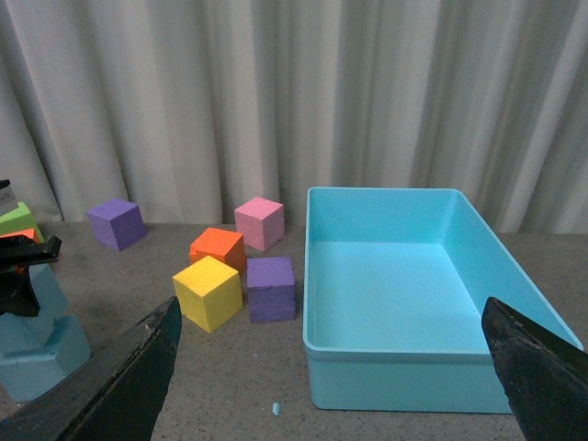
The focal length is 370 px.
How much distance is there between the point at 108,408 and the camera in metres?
0.068

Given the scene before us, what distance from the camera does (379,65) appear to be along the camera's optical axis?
60.1 centimetres

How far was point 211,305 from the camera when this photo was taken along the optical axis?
0.438m

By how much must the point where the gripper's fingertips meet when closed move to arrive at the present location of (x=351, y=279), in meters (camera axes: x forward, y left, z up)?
(0.441, -0.076, -0.058)

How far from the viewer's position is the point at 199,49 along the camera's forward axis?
1.844 ft

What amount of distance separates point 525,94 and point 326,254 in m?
0.416

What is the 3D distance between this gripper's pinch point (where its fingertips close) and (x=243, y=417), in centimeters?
31.6

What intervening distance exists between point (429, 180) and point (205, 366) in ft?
1.684

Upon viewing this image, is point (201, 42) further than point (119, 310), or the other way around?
point (201, 42)

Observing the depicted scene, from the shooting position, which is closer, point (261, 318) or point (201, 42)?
point (261, 318)

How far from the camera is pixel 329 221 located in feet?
2.016

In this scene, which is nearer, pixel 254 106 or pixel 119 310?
pixel 119 310

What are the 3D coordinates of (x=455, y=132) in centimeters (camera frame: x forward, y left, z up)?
(63.7, -28.1, 16.2)

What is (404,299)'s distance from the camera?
19.89 inches

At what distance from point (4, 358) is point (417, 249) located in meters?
0.557

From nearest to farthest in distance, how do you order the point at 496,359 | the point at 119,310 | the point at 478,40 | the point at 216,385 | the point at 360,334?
the point at 496,359, the point at 216,385, the point at 360,334, the point at 119,310, the point at 478,40

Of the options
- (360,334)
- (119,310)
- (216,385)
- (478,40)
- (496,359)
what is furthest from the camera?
(478,40)

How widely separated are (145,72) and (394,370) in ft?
1.765

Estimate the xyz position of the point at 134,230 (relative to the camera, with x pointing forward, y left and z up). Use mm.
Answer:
(634, 278, -9)

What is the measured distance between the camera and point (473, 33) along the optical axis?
55.7 centimetres

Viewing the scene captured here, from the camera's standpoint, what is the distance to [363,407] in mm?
358

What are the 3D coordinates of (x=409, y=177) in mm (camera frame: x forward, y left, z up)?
(638, -200, 83)

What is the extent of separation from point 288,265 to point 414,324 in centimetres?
17.7

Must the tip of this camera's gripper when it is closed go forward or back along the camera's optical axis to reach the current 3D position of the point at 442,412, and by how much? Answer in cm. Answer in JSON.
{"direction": "forward", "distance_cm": 26.1}

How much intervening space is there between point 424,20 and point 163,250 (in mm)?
537

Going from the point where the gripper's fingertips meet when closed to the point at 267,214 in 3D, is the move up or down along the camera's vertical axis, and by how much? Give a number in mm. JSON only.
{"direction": "up", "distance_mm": 40}

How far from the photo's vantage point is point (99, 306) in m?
0.501
